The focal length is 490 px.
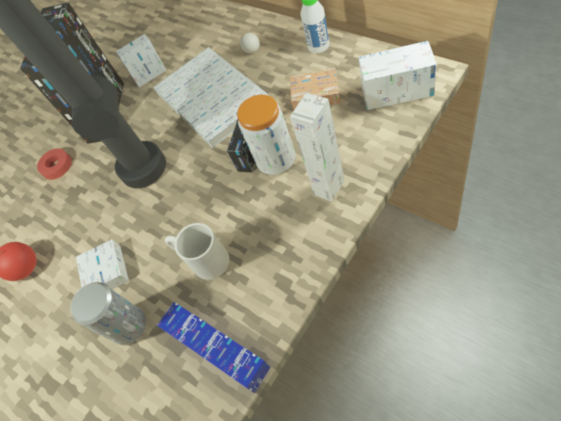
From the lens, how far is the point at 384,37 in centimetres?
109.5

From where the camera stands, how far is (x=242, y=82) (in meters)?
1.023

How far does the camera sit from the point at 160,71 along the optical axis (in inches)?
44.25

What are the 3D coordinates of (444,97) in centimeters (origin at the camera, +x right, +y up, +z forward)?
(30.7, 21.1, 91.4)

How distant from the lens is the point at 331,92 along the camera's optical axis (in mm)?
943

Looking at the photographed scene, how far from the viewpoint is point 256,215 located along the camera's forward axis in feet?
2.872

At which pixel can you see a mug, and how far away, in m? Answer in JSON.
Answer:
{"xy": [196, 246], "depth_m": 0.844}

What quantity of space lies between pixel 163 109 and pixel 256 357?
60.6cm

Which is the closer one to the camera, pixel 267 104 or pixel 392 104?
pixel 267 104

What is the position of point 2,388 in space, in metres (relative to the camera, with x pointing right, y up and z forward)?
(-0.465, -0.298, 0.815)

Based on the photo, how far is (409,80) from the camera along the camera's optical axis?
2.889 ft

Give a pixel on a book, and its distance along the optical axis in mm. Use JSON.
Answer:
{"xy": [208, 94], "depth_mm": 1027}

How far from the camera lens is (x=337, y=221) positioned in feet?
2.731

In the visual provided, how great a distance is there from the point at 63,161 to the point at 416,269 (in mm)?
1095

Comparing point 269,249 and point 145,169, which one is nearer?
point 269,249

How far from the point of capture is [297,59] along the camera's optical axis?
3.453 ft

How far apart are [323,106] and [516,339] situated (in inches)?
42.76

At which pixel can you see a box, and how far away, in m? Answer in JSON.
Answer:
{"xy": [215, 347], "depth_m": 0.726}

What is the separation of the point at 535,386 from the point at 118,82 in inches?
52.83

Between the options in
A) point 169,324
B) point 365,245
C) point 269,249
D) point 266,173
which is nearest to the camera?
point 169,324
